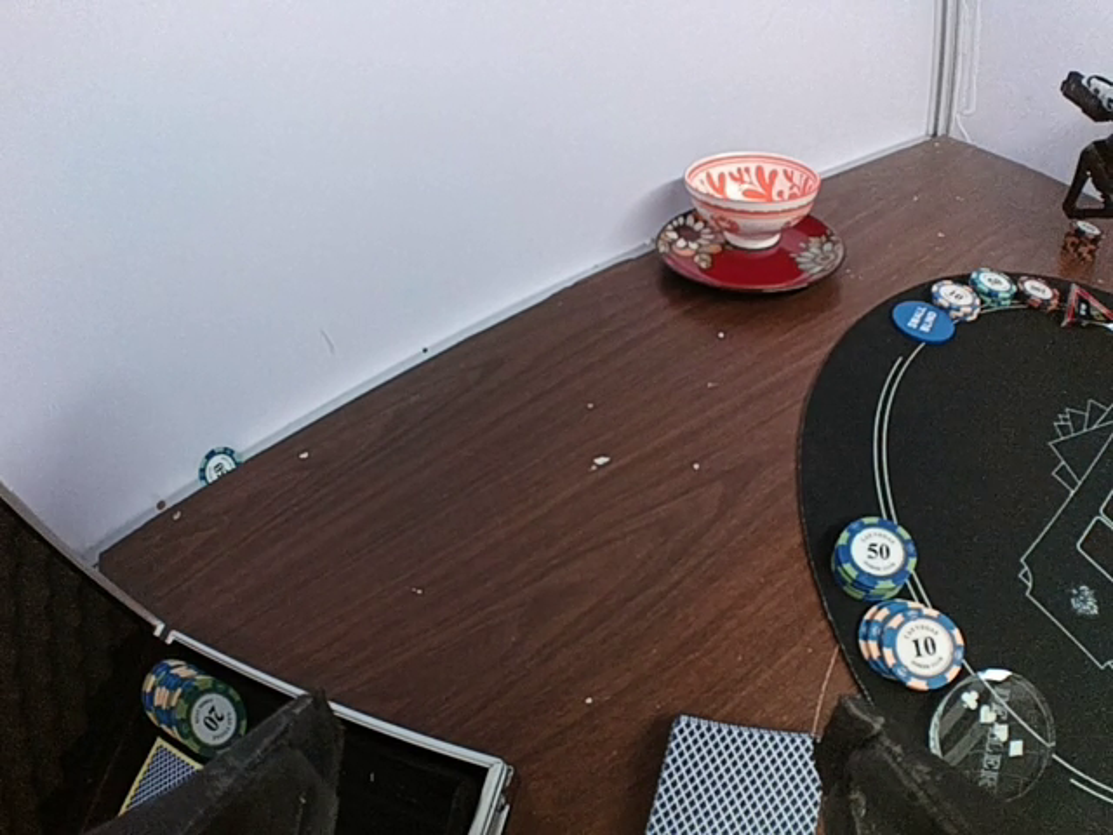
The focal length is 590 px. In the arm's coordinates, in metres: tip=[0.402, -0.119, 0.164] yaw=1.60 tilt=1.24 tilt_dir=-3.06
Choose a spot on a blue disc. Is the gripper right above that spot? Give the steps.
Blue disc: at (922, 320)
Where the gripper would land: below the image
Offset right in the image ~ 0.233 m
Offset up in the image ~ 0.295 m
Image right, in the arm's axes = (cos(yaw), sin(yaw)) = (cos(1.60), sin(1.60)) = (-0.029, 1.000)
Image up, in the arm's axes = (-sin(yaw), cos(yaw)) = (-1.000, -0.029)
Move = offset right * image right + offset up * image up = 0.233 * (-0.029, 1.000) + 0.295 * (-1.000, -0.029) = (-0.302, 0.224) m
New position = tip + move = (0.402, -0.119) + (-0.302, 0.224) = (0.100, 0.105) m
Distance to move = sqrt((-0.302)**2 + 0.224**2) = 0.376 m
Lined up (within 0.02 m)? 0.376 >= 0.02, so no
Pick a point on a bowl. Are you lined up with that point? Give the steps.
Bowl: at (752, 221)
Where the gripper would land: below the image
Offset right in the image ~ 0.123 m
Offset up in the image ~ 0.391 m
Image right, in the arm's axes = (cos(yaw), sin(yaw)) = (cos(1.60), sin(1.60)) = (-0.029, 1.000)
Image up, in the arm's axes = (-sin(yaw), cos(yaw)) = (-1.000, -0.029)
Move = offset right * image right + offset up * image up = 0.123 * (-0.029, 1.000) + 0.391 * (-1.000, -0.029) = (-0.395, 0.112) m
New position = tip + move = (0.402, -0.119) + (-0.395, 0.112) = (0.007, -0.007) m
Distance to move = sqrt((-0.395)**2 + 0.112**2) = 0.411 m
Lined up (within 0.02 m)? 0.411 >= 0.02, so no
